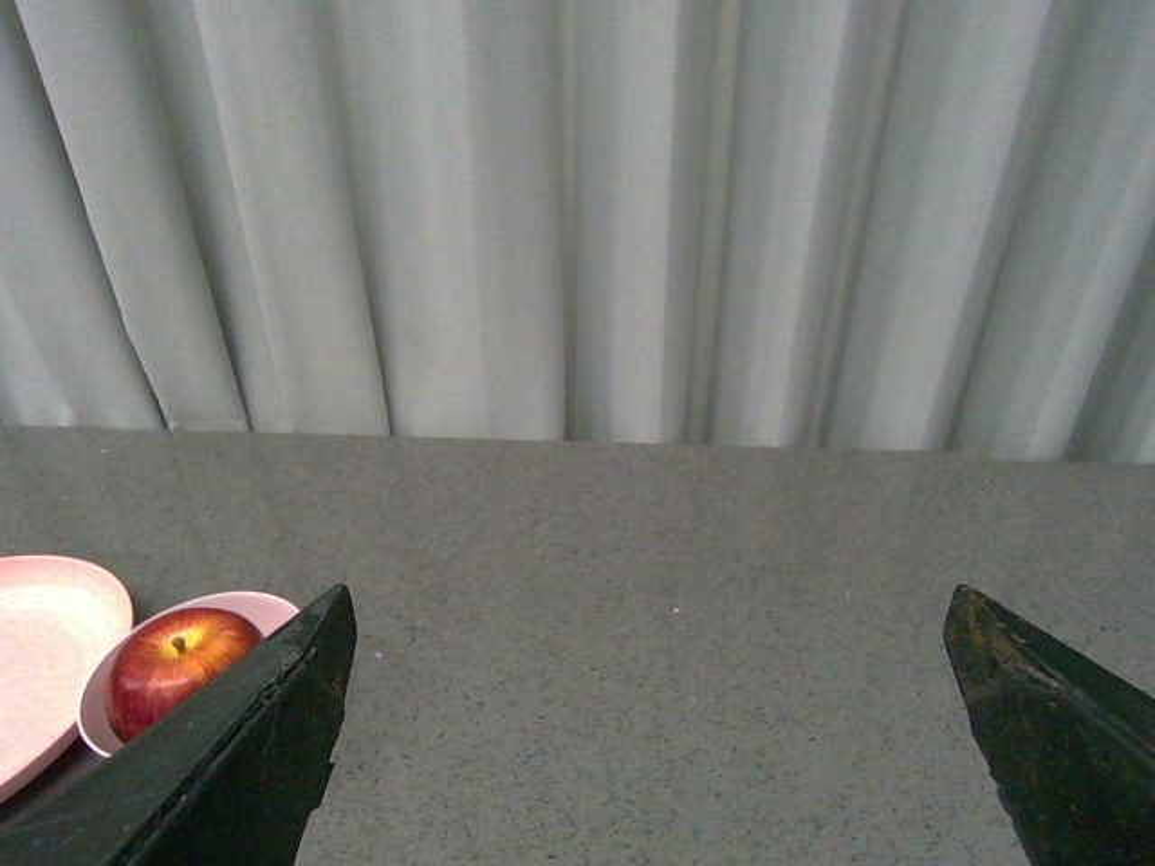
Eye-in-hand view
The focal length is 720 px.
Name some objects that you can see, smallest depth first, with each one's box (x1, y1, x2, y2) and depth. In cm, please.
1. red apple: [105, 608, 262, 742]; 37.1 cm
2. pink plate: [72, 592, 298, 758]; 45.0 cm
3. pink plate: [0, 556, 132, 801]; 49.8 cm
4. gray curtain: [0, 0, 1155, 462]; 63.9 cm

